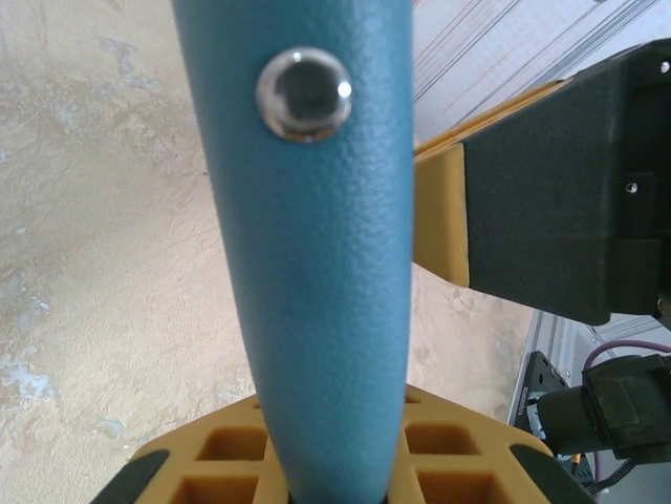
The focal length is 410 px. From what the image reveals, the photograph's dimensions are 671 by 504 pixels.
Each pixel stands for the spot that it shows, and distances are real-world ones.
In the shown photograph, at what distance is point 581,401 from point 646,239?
1.277ft

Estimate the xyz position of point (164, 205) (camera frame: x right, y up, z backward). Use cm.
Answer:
(-12.4, 3.3, -30.2)

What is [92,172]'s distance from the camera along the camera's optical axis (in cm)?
27.9

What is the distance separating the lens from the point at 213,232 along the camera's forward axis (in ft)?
1.039

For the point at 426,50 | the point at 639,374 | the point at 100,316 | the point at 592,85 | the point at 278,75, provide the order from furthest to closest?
the point at 426,50
the point at 639,374
the point at 100,316
the point at 592,85
the point at 278,75

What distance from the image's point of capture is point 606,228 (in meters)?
0.090

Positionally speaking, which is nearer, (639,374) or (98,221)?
(98,221)

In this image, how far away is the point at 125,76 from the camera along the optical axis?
33.8 centimetres

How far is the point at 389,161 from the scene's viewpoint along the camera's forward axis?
4.3 centimetres

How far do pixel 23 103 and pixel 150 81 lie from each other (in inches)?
4.13

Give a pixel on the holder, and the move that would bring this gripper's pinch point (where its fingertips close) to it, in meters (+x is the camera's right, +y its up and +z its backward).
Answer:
(315,263), offset (-0.003, 0.033, 0.051)

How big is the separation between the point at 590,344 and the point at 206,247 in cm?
64.0

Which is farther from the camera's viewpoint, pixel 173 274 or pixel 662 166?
pixel 173 274

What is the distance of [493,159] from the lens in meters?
0.092

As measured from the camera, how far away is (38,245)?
0.778ft

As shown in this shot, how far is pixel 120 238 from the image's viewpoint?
0.269 m

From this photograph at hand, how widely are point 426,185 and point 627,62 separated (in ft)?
0.148

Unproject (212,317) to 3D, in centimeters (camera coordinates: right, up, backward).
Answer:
(-8.2, -4.7, -28.2)
